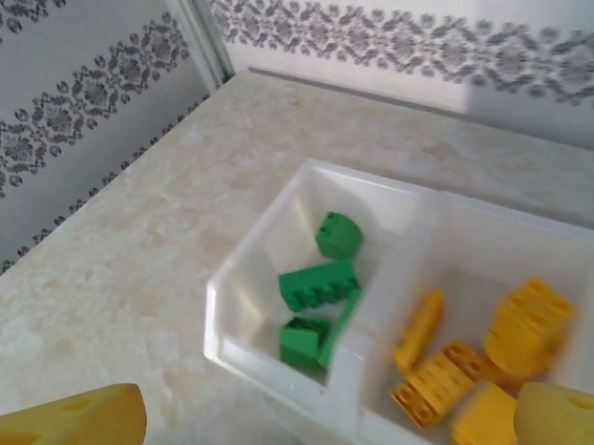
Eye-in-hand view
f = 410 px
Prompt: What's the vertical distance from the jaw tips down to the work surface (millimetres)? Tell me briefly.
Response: The tips are 218 millimetres up.

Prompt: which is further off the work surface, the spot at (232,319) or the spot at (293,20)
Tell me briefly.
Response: It's the spot at (293,20).

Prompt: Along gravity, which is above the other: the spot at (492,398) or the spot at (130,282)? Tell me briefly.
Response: It's the spot at (492,398).

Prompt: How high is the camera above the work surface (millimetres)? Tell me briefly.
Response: It's 312 millimetres up.

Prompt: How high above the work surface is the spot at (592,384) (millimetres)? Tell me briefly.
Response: Its height is 79 millimetres.

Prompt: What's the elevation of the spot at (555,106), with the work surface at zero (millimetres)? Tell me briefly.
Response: It's 30 millimetres up.

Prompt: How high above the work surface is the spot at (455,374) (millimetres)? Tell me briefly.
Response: It's 26 millimetres up.

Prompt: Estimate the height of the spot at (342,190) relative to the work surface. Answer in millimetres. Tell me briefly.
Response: Its height is 61 millimetres.

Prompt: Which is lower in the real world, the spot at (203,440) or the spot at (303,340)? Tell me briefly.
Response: It's the spot at (203,440).

